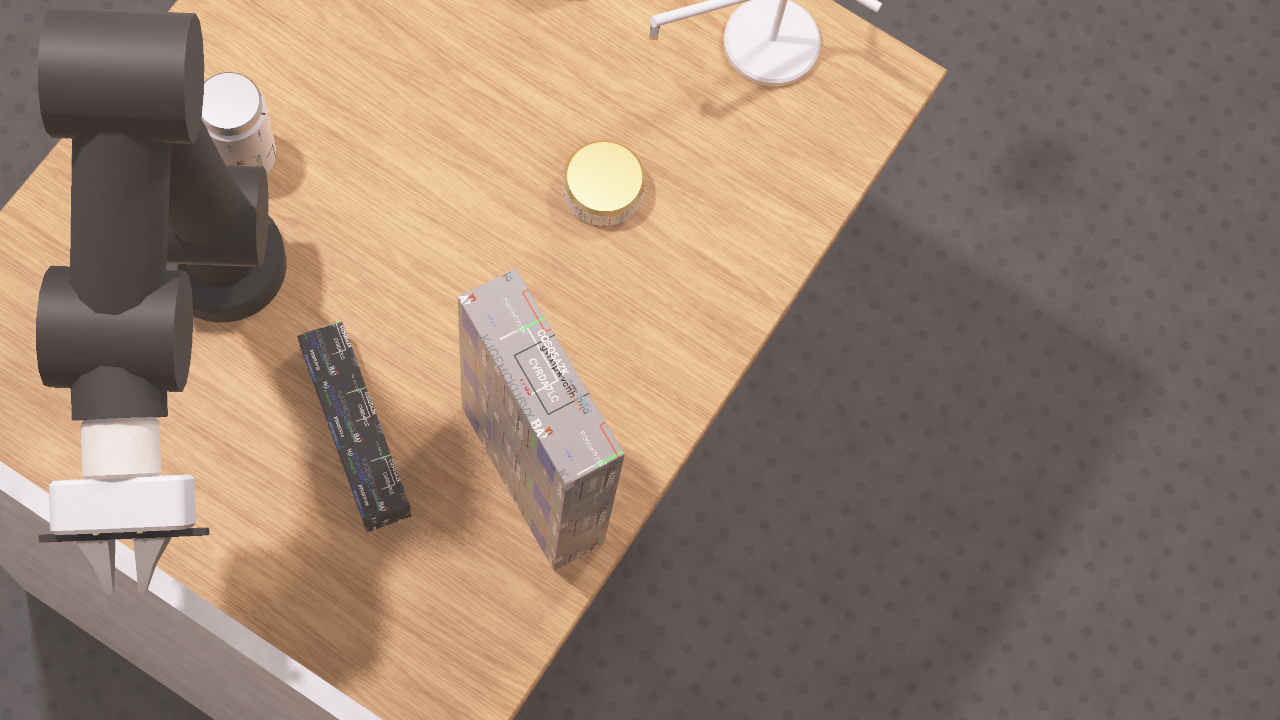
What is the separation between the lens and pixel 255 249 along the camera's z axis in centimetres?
192.2

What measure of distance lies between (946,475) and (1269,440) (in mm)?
494

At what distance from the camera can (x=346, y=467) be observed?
1.98 meters

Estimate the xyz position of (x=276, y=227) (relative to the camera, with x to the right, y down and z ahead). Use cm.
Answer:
(-36.5, -13.3, 206.3)

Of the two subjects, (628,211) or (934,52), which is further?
(934,52)

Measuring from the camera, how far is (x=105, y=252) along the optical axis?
1541mm

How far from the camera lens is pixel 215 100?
6.547 ft

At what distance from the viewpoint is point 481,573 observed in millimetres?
1998

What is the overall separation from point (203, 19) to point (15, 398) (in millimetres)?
450

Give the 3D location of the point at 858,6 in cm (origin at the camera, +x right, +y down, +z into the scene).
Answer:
(34.4, -55.7, 324.0)

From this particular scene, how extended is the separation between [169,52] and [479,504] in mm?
680

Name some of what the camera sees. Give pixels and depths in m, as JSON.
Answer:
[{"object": "can", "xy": [603, 183], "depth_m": 2.101}]

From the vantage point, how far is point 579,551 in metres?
1.98

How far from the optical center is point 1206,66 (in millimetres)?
3250

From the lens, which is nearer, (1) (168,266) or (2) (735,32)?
(1) (168,266)

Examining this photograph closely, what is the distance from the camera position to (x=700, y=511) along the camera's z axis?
9.709ft

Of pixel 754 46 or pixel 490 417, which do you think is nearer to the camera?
pixel 490 417

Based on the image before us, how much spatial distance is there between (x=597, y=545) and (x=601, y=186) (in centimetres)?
37.0
